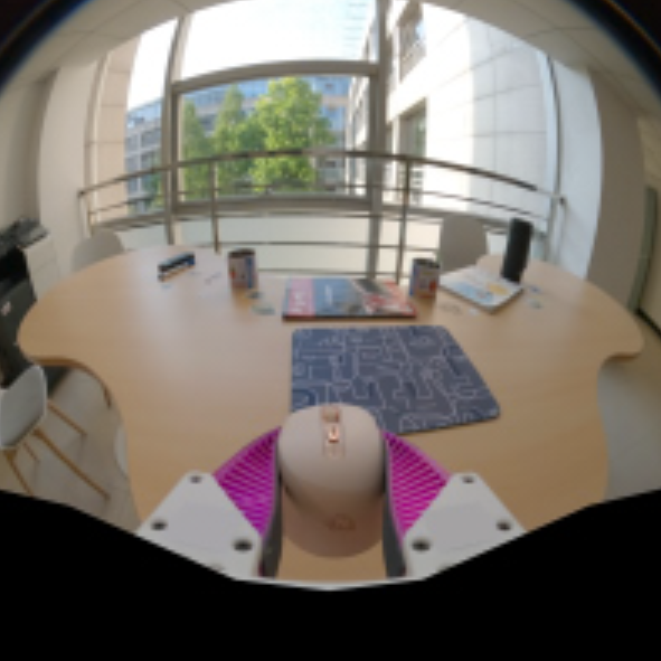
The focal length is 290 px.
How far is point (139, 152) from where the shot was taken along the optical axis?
163.9cm

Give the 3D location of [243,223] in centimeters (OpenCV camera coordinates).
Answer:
(-62.3, -76.5, 193.7)

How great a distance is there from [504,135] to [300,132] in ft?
7.030

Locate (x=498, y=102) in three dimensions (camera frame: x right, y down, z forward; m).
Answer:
(1.808, -2.429, 1.962)

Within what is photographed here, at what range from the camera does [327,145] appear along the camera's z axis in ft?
5.554

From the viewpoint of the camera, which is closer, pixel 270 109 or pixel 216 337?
pixel 216 337

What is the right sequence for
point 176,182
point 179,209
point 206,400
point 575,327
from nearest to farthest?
point 206,400 < point 575,327 < point 176,182 < point 179,209

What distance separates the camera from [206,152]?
1.694 metres

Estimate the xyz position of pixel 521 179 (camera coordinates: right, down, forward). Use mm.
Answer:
(1803, -1406, 2031)

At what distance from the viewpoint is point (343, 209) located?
6.290 feet

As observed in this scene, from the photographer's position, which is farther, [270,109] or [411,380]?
[270,109]

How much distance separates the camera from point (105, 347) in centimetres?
46.8

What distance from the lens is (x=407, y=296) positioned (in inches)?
26.98

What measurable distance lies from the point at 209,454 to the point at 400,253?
1894mm

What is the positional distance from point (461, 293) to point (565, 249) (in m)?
1.947

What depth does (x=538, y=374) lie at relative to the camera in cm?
44.1

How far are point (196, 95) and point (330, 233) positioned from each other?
1.543 metres

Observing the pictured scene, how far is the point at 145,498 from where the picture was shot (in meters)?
0.237

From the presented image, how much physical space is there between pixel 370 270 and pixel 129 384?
1877mm

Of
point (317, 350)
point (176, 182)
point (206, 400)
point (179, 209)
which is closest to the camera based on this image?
point (206, 400)

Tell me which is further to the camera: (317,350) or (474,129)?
(474,129)

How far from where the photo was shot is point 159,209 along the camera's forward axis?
6.238 feet

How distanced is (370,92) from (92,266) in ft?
6.304
